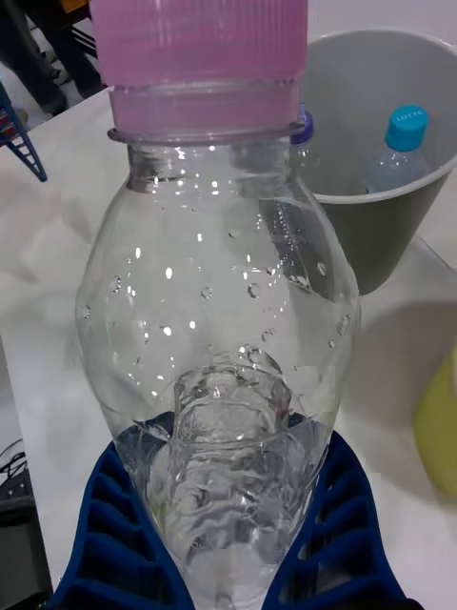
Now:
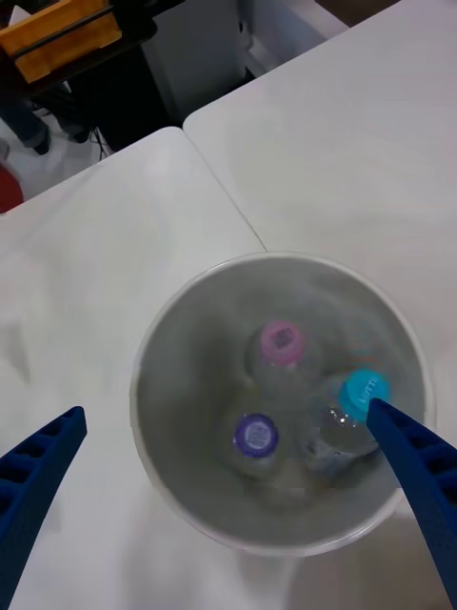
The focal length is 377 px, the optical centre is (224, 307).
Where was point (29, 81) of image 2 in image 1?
[66, 11]
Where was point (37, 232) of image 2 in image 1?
[87, 127]
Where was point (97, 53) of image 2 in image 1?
out of view
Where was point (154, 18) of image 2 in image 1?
out of view
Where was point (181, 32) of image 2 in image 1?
out of view
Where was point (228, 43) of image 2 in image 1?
out of view
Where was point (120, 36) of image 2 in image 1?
out of view
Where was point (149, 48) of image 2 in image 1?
out of view
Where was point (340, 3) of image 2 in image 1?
out of view
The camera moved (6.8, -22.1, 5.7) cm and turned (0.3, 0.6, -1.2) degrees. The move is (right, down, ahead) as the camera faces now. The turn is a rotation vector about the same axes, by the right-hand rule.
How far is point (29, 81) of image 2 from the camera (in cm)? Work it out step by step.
In image 1: (66, 11)
Lens distortion: too large to triangulate
Depth by eye ≈ 90.2 cm
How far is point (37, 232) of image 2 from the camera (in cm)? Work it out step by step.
In image 1: (87, 127)
Lens distortion: small
Without the rotation = (87, 127) rotated by (-0.3, -0.6, 1.2) degrees = (87, 126)
Shift in y = 126 - 232 = -106 px
Pixels from centre = 126 - 307 = -181 px
Depth = (focal length × move down - pixels from centre × move ahead) / shift = (377 × (-22.1) - (-181) × 5.7) / (-106) = (-8331.7 - (-1031.7)) / (-106) = -7300 / (-106) = 68.9 cm
